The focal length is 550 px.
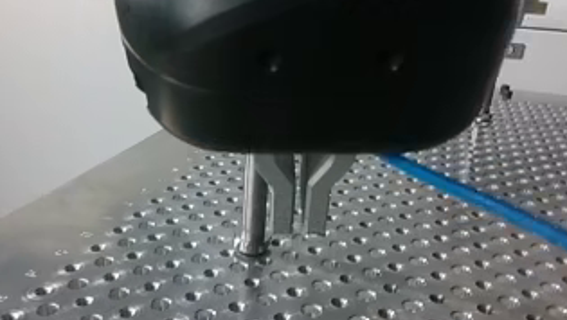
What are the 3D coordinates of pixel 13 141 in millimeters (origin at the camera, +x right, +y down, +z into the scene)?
(-743, -52, 1485)

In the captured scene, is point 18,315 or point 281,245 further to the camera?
point 281,245

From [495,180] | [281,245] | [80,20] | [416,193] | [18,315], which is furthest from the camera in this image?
[80,20]

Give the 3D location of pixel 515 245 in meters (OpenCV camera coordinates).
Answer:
(0.123, 0.046, 0.296)

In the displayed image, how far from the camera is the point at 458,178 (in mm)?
383

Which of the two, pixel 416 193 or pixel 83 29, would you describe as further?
pixel 83 29

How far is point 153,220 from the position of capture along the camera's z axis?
29.4cm

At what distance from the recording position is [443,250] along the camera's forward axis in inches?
11.21

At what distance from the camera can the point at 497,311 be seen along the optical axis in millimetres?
237

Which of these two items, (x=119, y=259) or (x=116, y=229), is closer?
(x=119, y=259)

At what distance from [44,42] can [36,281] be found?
1.26 meters

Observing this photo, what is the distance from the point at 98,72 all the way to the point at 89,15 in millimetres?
134

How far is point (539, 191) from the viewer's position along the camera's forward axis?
37.1 centimetres

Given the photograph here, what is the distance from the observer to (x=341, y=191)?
1.151 ft

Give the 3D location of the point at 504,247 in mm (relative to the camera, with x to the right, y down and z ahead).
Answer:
(117, 46, 294)

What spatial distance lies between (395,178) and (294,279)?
5.92 inches

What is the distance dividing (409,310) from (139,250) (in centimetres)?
13.0

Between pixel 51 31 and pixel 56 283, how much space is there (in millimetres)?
1245

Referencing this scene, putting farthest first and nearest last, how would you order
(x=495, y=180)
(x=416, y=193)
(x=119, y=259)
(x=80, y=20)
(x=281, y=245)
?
(x=80, y=20) > (x=495, y=180) > (x=416, y=193) > (x=281, y=245) > (x=119, y=259)

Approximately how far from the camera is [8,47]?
1.38 meters

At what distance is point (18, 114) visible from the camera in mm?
1447

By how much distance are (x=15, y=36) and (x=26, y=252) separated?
1287 mm

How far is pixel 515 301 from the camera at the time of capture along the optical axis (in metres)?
0.25
